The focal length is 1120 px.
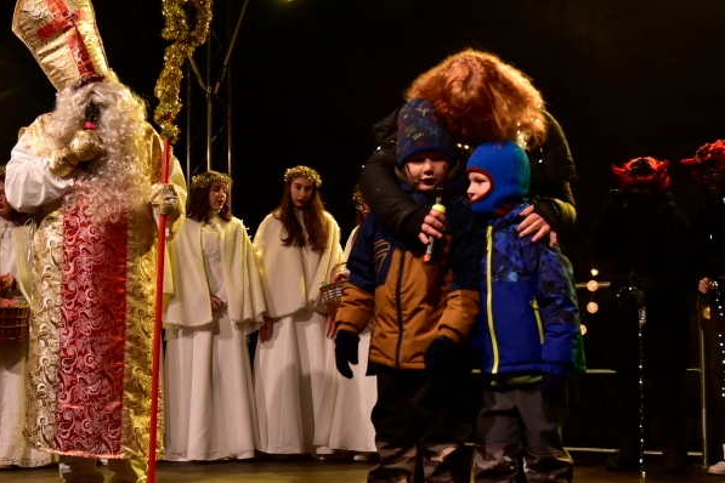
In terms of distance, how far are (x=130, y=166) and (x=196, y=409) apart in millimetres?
3226

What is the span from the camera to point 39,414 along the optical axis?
4.63 meters

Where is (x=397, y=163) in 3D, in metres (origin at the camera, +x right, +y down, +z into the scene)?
(0.11, -0.25, 3.62)

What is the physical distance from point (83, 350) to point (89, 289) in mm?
256

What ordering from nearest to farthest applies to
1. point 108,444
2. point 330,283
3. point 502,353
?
1. point 502,353
2. point 108,444
3. point 330,283

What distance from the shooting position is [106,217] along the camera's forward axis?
4.69 meters

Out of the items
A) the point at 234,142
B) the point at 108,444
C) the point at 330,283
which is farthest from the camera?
the point at 234,142

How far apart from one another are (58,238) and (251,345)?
5.62 meters

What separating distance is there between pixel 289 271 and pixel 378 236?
14.4 feet

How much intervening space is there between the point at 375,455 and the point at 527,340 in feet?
15.2

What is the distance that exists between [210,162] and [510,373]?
20.9 ft

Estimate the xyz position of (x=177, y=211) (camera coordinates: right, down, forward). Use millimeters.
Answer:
(-762, -123, 4603)

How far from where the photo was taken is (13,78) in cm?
916

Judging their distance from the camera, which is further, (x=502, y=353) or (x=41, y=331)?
(x=41, y=331)

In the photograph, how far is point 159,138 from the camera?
4.93m

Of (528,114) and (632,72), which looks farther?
(632,72)

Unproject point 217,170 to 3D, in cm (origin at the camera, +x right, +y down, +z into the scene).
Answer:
(-127, -62, 979)

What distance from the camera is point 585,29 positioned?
8.76 meters

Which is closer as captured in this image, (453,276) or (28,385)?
(453,276)

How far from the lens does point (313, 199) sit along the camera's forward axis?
8035 millimetres

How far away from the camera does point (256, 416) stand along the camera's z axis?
7965 millimetres

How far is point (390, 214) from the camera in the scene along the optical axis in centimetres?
346

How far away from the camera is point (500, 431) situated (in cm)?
337
